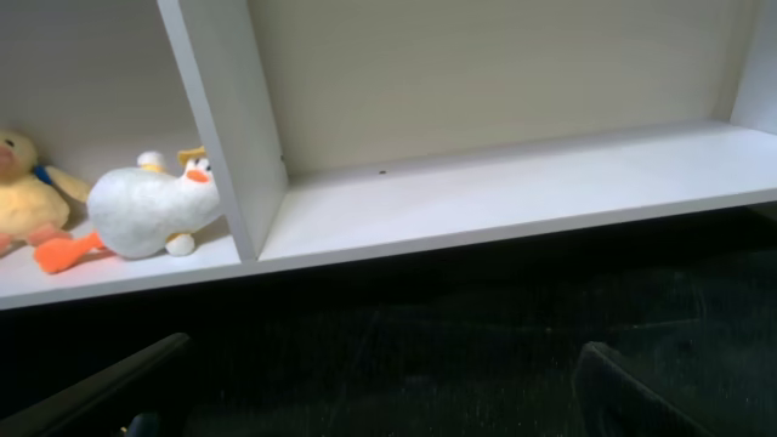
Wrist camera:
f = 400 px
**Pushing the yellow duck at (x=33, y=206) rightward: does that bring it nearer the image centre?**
Yes

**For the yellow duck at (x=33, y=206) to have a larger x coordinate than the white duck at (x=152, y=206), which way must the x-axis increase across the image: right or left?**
Left

